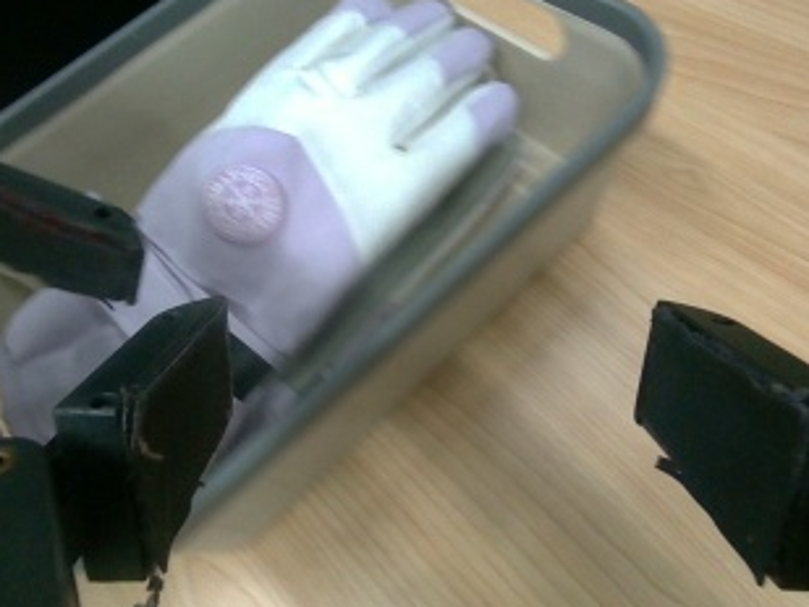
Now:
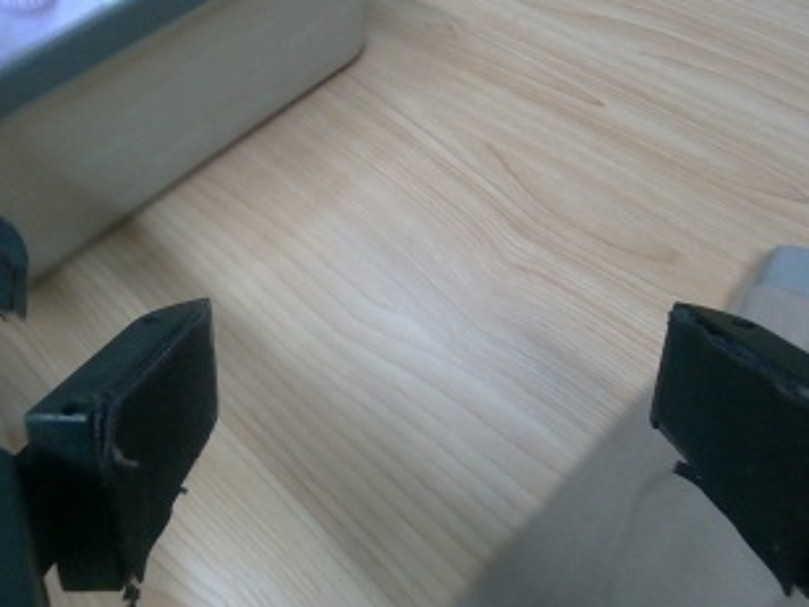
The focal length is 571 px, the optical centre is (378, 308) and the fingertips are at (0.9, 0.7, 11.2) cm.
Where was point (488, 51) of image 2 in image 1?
[748, 214]
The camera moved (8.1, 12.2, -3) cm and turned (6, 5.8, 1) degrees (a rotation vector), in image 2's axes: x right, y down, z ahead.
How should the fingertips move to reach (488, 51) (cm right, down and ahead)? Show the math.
Same point in image 1: (748, 214)
Lens distortion: small
With the camera's turn undone = (748, 214) rotated by (-6, -5.8, -1) degrees = (666, 273)
Parallax in y = 273 - 51 = 222 px
Pixels from centre = 273 - 308 = -35 px
Depth = (focal length × move down - pixels from centre × move ahead) / parallax = (571 × 12.2 - (-35) × (-3)) / 222 = (6966.2 - 105) / 222 = 6861.2 / 222 = 30.9 cm
Right of the camera = (x - centre x) × depth / focal length = (488 - 378) × 30.9 / 571 = 6.0 cm
Down from the camera = (y - centre y) × depth / focal length = (51 - 308) × 30.9 / 571 = -13.9 cm
From the fingertips = (right, down, depth) - fingertips = (6.0, -13.9, 30.9) - (0.9, 0.7, 11.2) = (5.1, -14.6, 19.7) cm
Would the fingertips close on that exact spot? no
